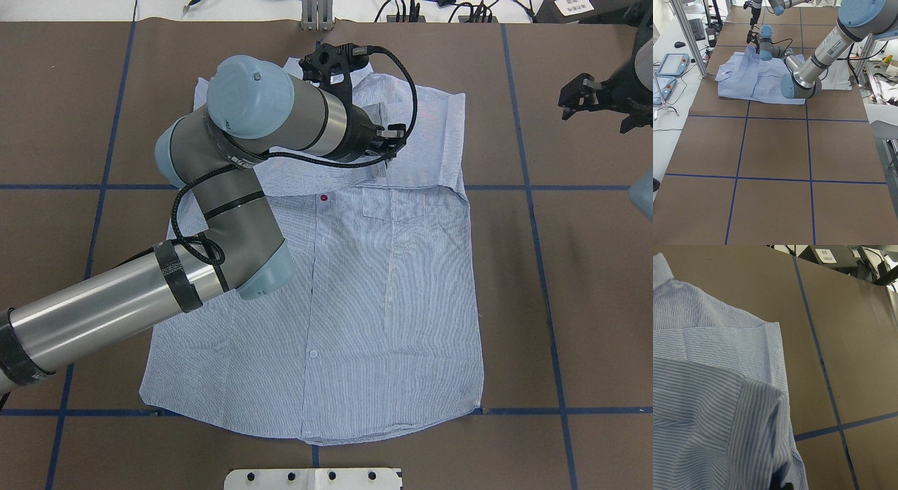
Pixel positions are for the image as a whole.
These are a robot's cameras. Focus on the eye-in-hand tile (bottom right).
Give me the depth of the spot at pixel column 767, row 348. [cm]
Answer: 39.2 cm
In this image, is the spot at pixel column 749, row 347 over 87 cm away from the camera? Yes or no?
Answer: no
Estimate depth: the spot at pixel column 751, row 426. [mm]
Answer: 188 mm
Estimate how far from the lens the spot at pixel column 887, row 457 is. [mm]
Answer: 500 mm
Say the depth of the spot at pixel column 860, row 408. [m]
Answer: 0.508 m
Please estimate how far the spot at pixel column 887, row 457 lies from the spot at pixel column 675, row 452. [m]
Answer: 0.436 m
